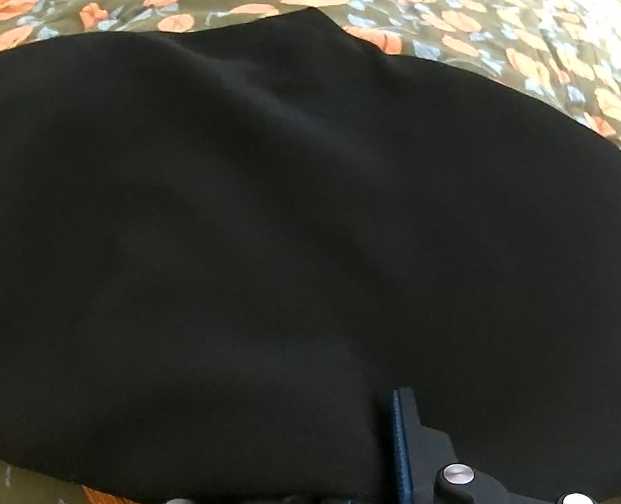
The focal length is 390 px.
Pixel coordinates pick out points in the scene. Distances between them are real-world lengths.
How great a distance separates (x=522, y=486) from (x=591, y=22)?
613mm

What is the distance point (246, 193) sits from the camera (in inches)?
5.56

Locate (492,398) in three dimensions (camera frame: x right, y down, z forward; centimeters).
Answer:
(6.3, 5.1, 11.7)

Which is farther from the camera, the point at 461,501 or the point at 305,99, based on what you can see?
the point at 305,99

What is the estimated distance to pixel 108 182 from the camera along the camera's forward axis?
135 mm

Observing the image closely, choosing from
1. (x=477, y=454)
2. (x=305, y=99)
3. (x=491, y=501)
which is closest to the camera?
(x=491, y=501)

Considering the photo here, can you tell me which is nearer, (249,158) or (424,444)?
(424,444)

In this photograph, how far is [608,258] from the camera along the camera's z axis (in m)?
0.14

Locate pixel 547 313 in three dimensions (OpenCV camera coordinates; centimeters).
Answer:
(9.2, 2.2, 13.0)

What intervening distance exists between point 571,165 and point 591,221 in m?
0.03

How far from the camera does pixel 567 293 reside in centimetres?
13.3

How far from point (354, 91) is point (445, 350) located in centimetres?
12.8

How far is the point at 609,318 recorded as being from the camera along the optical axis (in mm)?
128

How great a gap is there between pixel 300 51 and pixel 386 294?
0.14 meters

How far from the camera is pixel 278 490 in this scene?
0.233 ft

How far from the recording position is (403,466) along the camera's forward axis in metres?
0.07

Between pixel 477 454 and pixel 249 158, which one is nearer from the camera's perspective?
pixel 477 454

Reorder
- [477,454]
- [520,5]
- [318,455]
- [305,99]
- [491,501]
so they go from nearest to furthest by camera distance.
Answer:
[491,501], [318,455], [477,454], [305,99], [520,5]

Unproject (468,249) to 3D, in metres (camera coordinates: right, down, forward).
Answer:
(0.060, -0.002, 0.140)

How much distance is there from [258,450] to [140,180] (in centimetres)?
10.5

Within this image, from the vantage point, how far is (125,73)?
15.2 cm

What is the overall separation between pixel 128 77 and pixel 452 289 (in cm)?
16.8

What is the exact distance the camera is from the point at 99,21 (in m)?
0.24
